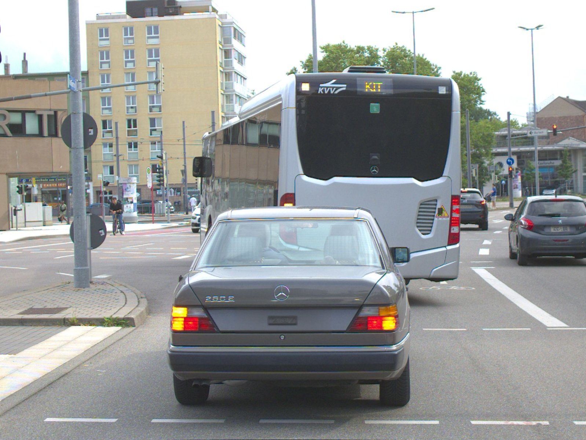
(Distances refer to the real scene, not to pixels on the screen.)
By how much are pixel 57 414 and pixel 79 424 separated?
59 cm

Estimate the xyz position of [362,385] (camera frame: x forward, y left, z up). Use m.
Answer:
(7.81, -0.43, -1.02)

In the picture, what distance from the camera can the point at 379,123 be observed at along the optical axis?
16.7 meters

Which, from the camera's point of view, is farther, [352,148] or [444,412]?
[352,148]

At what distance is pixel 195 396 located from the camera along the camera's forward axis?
857cm

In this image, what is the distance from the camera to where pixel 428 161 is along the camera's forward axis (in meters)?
16.8

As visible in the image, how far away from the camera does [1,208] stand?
61.8 metres

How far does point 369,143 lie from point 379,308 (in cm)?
900

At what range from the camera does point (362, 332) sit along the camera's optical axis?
25.7ft

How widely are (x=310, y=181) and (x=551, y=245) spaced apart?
10.2m

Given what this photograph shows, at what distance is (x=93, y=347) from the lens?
12798 mm

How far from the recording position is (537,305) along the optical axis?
1751 centimetres

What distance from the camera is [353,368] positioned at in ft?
25.5

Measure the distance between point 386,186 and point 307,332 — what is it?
29.6ft

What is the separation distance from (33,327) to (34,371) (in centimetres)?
355

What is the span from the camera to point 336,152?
54.7 feet

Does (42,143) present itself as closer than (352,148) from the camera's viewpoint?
No

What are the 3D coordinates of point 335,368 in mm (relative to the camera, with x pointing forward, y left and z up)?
(7766, -262, -909)

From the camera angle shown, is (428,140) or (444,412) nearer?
(444,412)

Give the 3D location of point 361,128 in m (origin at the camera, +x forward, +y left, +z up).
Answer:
(16.70, -0.91, 1.21)

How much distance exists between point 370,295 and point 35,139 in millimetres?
57077

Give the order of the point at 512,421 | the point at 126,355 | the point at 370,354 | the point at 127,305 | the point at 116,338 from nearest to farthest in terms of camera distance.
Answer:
the point at 370,354 → the point at 512,421 → the point at 126,355 → the point at 116,338 → the point at 127,305

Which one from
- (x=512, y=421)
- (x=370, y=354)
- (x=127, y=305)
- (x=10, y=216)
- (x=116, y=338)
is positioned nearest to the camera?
(x=370, y=354)
